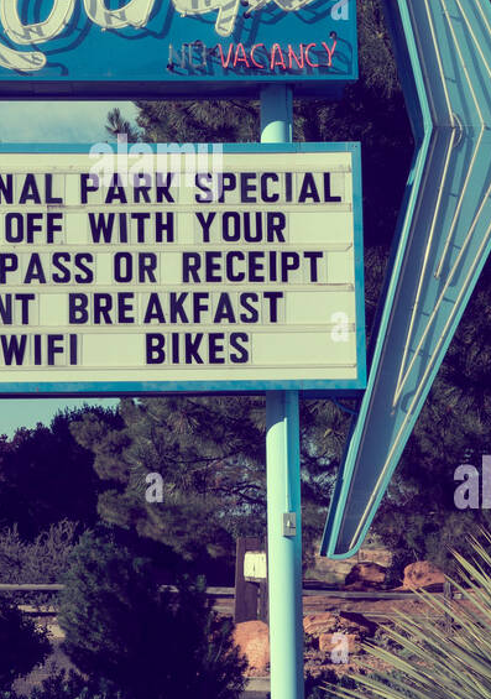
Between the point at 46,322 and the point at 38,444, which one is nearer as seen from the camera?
the point at 46,322

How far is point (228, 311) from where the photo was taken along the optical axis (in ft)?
38.4

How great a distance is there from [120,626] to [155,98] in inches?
238

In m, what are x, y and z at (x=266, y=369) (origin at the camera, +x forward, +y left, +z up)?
(11.71, -0.16, -0.15)

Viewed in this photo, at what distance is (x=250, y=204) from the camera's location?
464 inches

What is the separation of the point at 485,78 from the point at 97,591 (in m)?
6.80

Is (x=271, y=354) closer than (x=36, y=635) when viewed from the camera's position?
Yes

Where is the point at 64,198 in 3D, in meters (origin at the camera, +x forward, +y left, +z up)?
(11.61, 1.39, 1.16)

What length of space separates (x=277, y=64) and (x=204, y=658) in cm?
673

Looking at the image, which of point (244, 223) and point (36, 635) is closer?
point (244, 223)

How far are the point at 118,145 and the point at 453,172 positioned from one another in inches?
106

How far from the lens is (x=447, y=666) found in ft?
17.3

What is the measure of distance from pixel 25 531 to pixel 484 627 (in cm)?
2672

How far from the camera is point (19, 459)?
3361 cm

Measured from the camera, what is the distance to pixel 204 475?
21516 mm

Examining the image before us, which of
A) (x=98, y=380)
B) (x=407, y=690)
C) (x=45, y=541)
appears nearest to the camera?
(x=407, y=690)

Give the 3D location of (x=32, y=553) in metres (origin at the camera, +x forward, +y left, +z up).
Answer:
(29.37, 4.10, -3.91)

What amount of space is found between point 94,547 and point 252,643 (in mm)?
5148

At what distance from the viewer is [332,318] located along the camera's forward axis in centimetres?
1180

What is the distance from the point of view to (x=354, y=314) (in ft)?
38.8

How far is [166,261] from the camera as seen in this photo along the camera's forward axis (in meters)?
11.7

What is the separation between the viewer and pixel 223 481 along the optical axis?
69.9ft

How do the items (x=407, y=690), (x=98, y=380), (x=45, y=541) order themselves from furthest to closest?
(x=45, y=541) → (x=98, y=380) → (x=407, y=690)
